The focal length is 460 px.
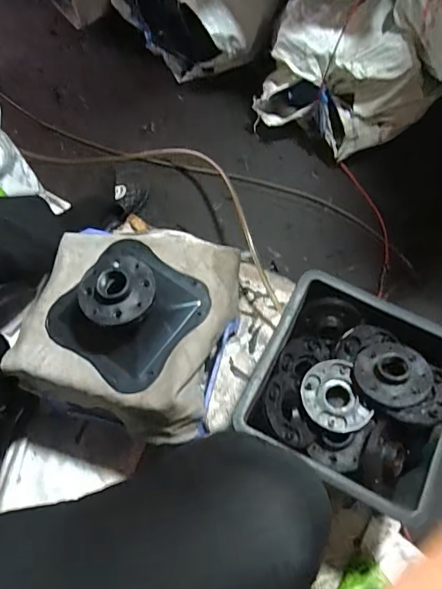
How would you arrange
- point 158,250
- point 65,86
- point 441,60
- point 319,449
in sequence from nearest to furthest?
point 319,449 → point 158,250 → point 441,60 → point 65,86

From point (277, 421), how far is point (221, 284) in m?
0.206

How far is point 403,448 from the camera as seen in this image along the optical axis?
594mm

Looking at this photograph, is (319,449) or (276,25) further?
(276,25)

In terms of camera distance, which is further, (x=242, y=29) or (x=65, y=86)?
(x=65, y=86)

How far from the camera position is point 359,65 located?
0.887 metres

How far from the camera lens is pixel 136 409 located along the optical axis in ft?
1.979

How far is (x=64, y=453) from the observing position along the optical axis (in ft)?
2.687

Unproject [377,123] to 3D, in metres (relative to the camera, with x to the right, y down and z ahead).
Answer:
(0.331, -0.361, 0.974)

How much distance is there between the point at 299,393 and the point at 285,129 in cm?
66.8

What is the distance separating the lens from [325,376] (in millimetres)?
633

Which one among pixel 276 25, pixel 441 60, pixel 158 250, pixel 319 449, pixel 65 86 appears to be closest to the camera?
pixel 319 449

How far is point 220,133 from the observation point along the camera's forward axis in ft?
3.562

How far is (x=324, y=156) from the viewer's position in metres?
1.061

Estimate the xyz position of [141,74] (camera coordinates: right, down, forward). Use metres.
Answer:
(-0.205, -0.569, 1.190)

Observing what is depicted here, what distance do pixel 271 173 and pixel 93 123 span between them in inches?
18.90

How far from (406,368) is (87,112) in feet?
3.362

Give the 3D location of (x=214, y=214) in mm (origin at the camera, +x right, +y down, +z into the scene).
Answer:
(-14, -173, 996)

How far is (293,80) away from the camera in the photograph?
3.117 ft

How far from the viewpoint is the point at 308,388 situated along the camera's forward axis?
622mm

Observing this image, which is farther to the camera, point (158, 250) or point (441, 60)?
point (441, 60)

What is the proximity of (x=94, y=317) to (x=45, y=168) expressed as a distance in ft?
2.138

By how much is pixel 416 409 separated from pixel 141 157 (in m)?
0.797
